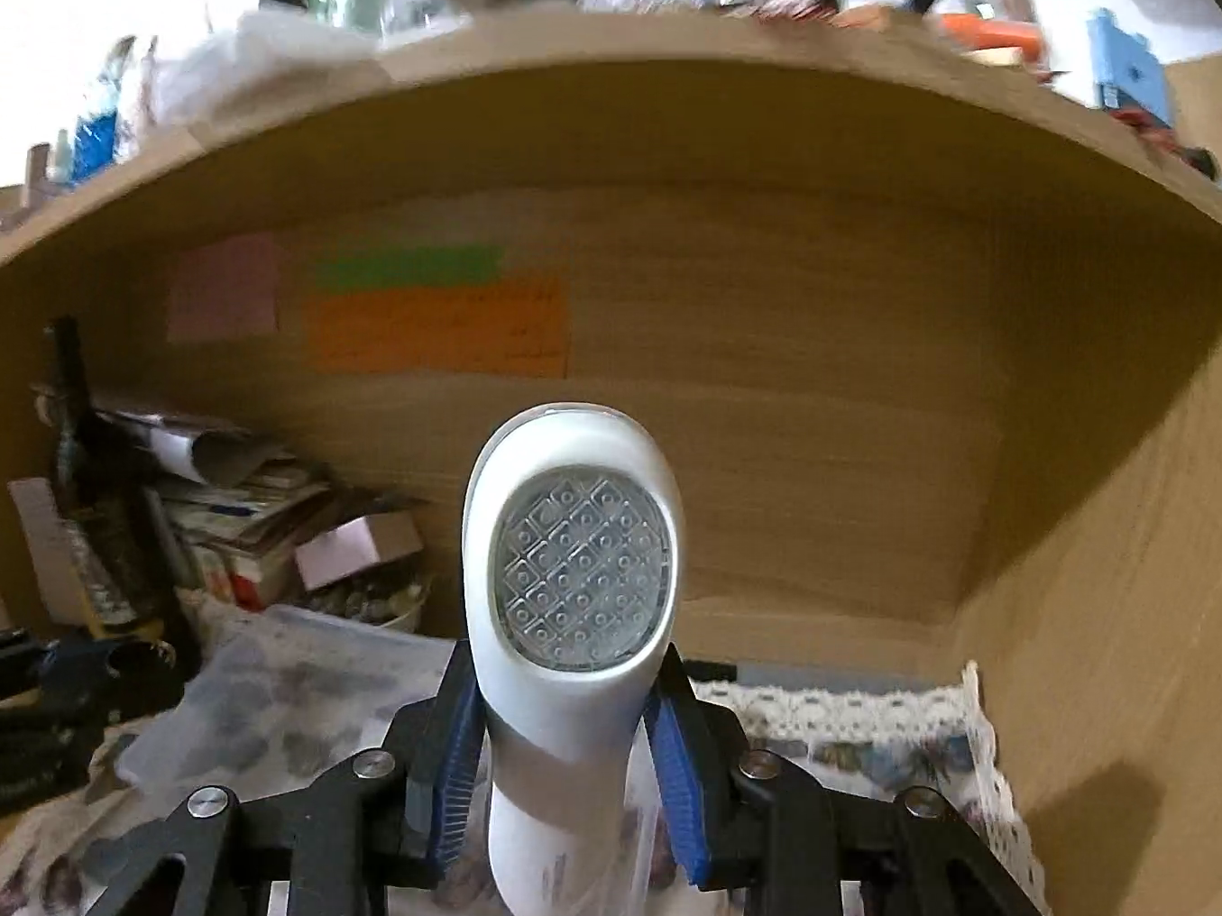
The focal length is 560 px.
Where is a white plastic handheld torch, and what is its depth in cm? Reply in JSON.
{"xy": [573, 502], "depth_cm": 8.6}
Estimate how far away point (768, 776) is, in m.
0.073
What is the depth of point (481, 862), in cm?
25.1
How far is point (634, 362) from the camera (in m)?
0.347
